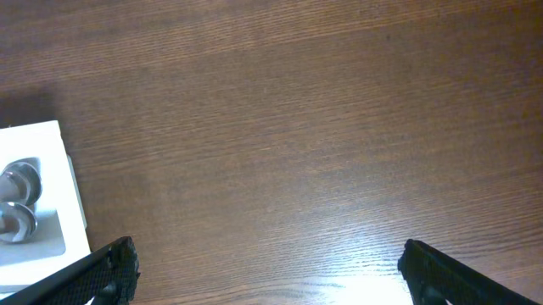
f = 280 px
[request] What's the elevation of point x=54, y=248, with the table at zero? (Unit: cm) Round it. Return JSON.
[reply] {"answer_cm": 3}
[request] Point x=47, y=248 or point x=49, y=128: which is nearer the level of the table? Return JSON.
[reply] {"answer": "point x=47, y=248"}
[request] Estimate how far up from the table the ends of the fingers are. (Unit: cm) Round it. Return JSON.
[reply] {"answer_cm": 20}
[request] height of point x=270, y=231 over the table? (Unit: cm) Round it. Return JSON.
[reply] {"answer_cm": 0}
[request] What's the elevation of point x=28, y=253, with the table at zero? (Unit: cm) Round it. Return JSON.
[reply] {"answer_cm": 3}
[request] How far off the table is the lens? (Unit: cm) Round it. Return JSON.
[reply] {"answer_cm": 29}
